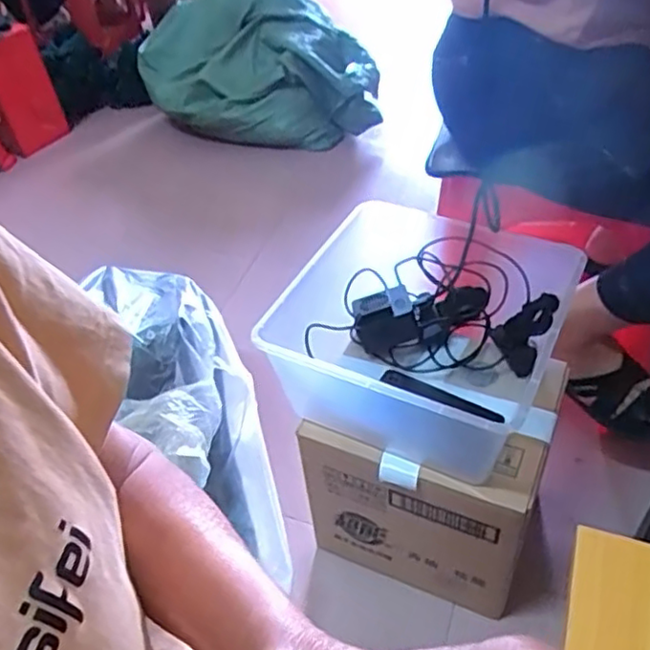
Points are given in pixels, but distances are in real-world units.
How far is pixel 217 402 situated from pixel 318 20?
1.409 metres

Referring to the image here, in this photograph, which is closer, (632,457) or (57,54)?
(632,457)

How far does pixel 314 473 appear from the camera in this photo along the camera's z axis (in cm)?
83.0

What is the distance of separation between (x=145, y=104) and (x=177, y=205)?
1.199 feet

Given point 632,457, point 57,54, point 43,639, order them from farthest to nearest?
point 57,54 > point 632,457 > point 43,639

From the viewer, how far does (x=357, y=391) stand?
0.730m

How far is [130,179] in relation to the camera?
2.268 m

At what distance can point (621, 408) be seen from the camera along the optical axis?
0.946 metres

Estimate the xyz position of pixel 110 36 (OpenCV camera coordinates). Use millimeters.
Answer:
(-731, -982, 2172)

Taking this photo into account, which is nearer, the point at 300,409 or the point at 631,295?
the point at 300,409

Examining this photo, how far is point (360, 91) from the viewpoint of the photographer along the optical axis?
1824 millimetres

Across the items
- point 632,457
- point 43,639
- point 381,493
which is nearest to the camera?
point 43,639

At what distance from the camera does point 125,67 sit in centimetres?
220.3

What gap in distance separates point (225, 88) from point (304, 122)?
0.269m

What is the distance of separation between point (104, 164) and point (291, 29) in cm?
83.4

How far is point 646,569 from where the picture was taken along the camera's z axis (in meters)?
0.422

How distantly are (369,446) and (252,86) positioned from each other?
138.8 centimetres

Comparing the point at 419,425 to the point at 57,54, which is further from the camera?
the point at 57,54

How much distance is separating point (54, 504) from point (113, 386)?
3.51 inches

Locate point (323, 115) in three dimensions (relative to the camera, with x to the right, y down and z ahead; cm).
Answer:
(-0.4, -59.8, 181.7)

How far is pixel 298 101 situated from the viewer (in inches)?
70.71

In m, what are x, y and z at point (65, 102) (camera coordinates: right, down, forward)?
(-0.895, -0.766, 2.199)

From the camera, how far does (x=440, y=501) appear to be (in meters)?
0.736
